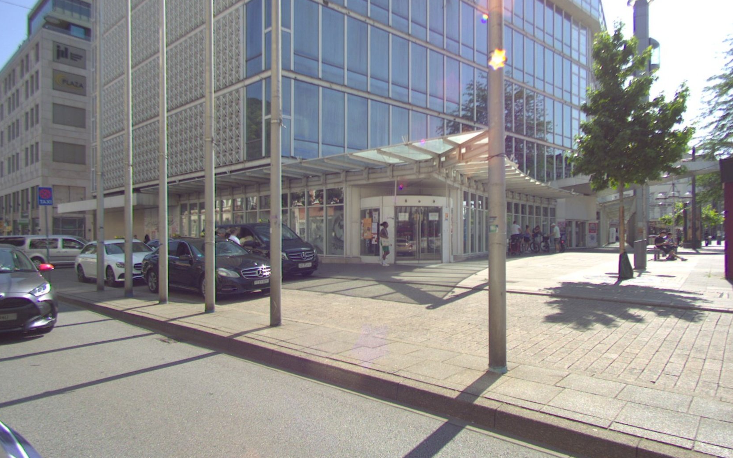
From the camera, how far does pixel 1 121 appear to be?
6573cm

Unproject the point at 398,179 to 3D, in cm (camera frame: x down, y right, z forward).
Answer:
(-192, 129, 1755)

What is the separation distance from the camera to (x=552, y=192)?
95.0 feet

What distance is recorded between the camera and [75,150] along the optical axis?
53.3 m

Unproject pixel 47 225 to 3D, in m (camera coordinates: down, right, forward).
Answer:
(-0.35, -36.43, 50.96)

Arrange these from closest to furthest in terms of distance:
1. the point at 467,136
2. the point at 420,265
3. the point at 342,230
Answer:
the point at 467,136 < the point at 420,265 < the point at 342,230

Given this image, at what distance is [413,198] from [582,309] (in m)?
10.5

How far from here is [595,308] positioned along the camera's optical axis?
8030 mm

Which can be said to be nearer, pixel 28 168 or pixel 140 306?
pixel 140 306

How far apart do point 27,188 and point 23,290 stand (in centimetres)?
5992

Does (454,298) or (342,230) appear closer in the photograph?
(454,298)

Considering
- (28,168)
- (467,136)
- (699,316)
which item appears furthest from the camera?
(28,168)

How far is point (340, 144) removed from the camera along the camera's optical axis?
2392 centimetres

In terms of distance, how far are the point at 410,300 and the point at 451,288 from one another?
6.48ft

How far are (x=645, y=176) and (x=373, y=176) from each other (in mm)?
9718

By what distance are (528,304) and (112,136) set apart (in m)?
36.4

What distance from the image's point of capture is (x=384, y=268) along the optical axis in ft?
55.6

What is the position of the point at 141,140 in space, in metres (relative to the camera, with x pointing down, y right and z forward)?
(-6.11, -15.90, 31.50)

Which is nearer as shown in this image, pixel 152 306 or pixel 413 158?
pixel 152 306

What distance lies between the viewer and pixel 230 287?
391 inches

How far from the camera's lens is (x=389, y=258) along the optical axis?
18.0 m

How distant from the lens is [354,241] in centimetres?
1941

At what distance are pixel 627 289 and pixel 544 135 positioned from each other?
1206 inches
